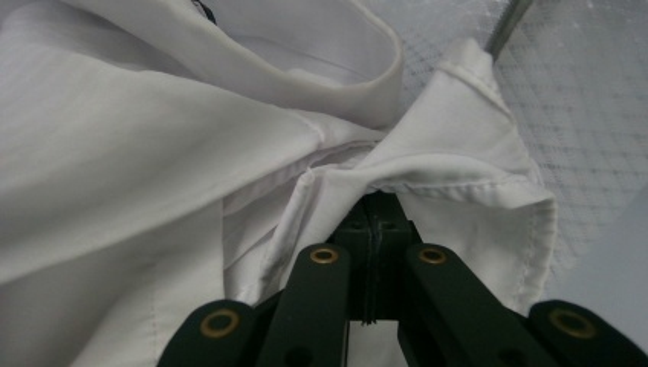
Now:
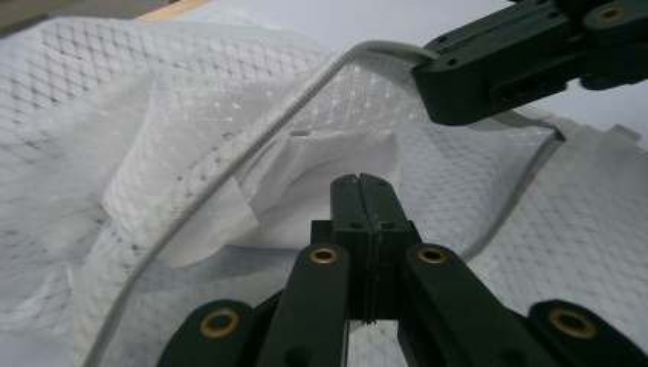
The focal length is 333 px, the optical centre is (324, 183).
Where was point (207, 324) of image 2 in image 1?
on the gripper
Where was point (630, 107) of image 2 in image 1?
out of view
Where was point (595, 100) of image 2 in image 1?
out of view
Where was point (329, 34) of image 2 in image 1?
out of view
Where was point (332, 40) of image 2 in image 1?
out of view
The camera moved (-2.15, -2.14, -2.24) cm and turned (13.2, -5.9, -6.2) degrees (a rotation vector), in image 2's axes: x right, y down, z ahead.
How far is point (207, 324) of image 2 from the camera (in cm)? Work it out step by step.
Match in image 1: it moves with the camera, so can't triangulate
Estimated depth ≈ 5.7 cm
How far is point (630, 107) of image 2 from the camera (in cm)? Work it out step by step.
Match in image 1: out of view, so can't triangulate
Estimated depth ≈ 22.3 cm
